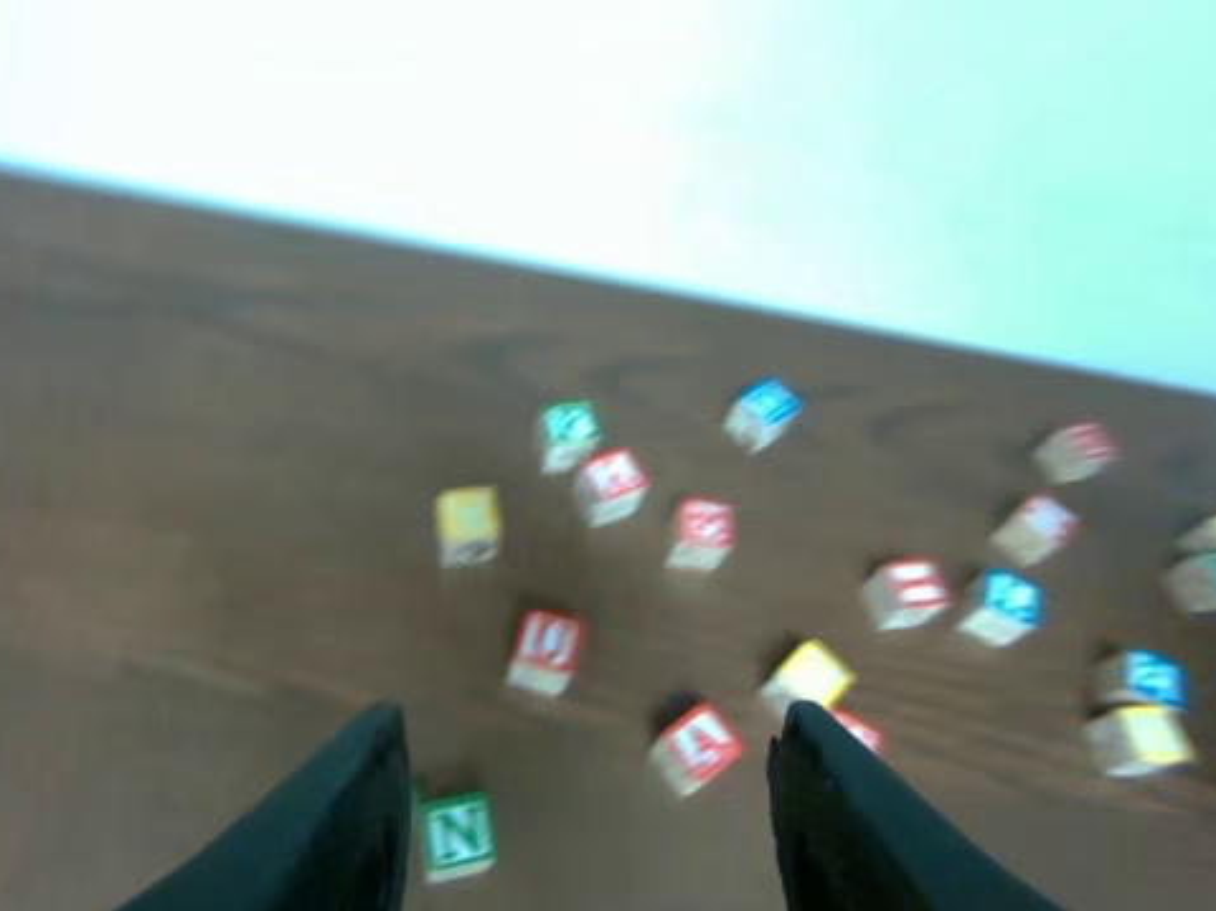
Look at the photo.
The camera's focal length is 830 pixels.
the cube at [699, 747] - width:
4.3 centimeters
